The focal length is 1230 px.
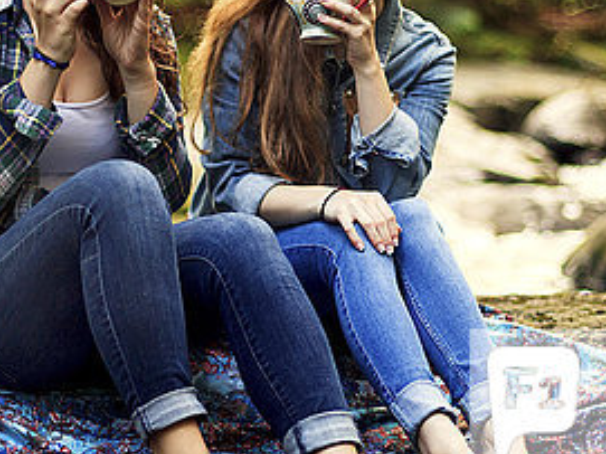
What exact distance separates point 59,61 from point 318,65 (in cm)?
62

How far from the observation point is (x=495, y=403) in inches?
89.7

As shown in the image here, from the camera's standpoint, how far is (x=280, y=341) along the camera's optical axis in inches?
84.9

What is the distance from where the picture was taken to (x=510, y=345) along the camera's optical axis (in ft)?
8.63

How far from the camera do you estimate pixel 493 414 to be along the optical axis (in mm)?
2263

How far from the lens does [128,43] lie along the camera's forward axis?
234 centimetres

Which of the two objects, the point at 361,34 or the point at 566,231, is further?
the point at 566,231

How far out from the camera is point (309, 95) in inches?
103

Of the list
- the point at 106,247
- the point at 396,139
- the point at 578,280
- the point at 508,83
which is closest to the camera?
the point at 106,247

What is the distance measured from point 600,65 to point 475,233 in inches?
214

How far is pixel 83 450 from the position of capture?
2.31m

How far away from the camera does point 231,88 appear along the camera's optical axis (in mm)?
2671

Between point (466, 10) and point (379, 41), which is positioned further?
point (466, 10)

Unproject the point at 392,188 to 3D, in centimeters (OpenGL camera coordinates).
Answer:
(19, 8, -260)

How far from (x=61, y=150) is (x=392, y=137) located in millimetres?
675

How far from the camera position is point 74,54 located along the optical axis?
245cm

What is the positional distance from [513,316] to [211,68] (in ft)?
4.28

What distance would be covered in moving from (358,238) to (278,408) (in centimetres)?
39

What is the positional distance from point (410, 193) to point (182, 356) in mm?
724

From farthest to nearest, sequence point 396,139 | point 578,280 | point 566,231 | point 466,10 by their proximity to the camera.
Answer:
point 466,10
point 566,231
point 578,280
point 396,139

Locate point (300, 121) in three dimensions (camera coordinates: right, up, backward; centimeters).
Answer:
(0, 22, -262)

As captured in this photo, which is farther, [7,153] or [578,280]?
[578,280]

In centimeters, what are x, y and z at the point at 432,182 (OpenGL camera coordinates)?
(83, 29, -781)
